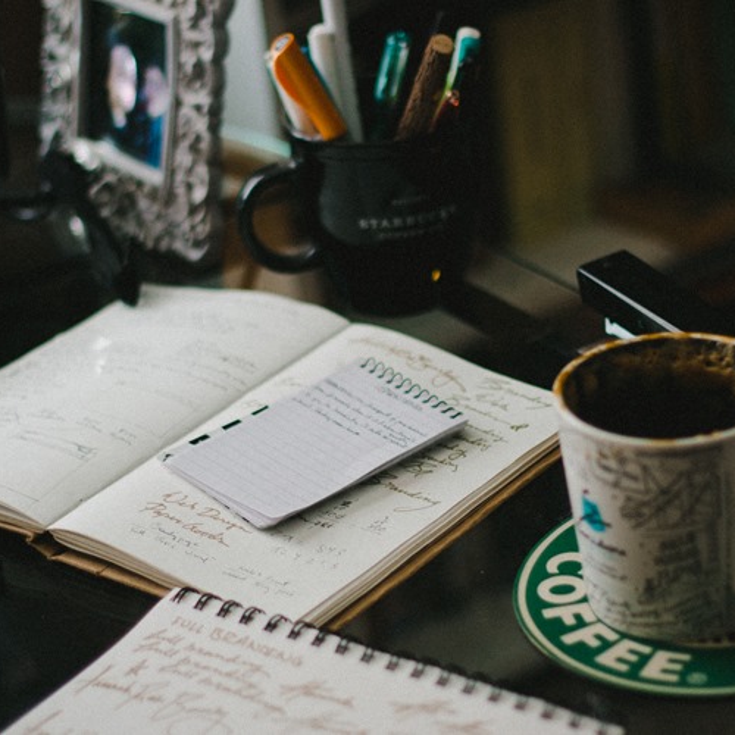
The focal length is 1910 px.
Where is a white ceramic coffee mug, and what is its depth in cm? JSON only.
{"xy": [684, 482], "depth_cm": 65.2}
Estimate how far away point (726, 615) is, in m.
0.680
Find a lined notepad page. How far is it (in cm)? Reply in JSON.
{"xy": [316, 441], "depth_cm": 80.6}
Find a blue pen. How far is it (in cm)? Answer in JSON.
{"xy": [390, 83], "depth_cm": 93.1}
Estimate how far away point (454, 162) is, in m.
0.922
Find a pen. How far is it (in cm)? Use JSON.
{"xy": [305, 87], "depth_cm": 89.9}
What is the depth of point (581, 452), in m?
0.665
